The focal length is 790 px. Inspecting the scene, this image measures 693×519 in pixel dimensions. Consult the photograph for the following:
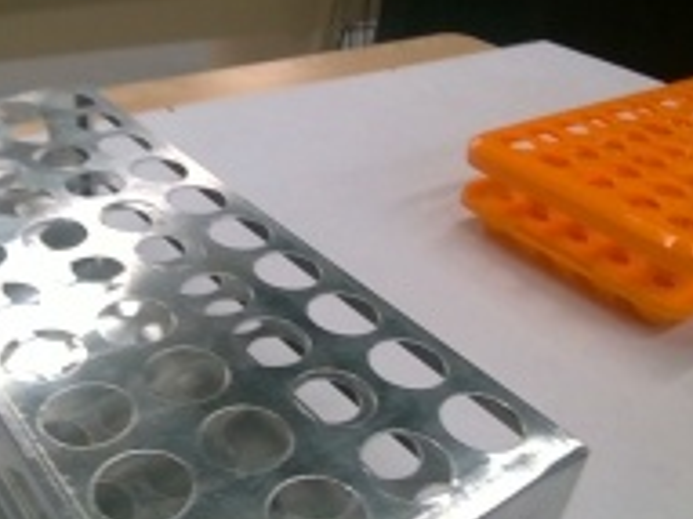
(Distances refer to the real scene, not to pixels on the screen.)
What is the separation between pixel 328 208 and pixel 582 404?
16.8cm

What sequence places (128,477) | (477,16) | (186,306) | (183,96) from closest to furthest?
1. (128,477)
2. (186,306)
3. (183,96)
4. (477,16)

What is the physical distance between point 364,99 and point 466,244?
0.196 meters

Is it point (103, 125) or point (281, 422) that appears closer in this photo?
point (281, 422)

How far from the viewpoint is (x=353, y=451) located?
16.0 cm

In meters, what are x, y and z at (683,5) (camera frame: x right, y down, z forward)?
(0.517, -0.392, 1.265)

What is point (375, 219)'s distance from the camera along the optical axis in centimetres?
40.7

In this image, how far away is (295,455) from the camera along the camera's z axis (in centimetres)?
15.7

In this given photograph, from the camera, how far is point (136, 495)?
0.464 ft

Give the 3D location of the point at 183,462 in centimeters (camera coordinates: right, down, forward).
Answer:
(-3.2, 3.9, 15.0)

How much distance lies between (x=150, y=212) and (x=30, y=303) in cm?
5.5

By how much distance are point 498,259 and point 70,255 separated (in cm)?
23.1

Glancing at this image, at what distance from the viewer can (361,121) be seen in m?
0.519

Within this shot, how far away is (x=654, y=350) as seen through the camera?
13.25 inches

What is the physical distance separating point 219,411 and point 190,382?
1.1cm

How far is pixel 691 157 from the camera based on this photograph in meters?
0.396

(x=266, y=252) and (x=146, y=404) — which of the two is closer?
(x=146, y=404)

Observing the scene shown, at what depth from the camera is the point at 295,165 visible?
45.2cm

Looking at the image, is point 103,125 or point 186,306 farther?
point 103,125

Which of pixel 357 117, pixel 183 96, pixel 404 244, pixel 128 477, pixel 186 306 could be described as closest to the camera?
pixel 128 477

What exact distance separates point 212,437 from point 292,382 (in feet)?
0.082

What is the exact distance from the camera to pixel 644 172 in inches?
14.74

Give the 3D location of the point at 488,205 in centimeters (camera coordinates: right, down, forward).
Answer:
(6.8, -2.6, 39.0)
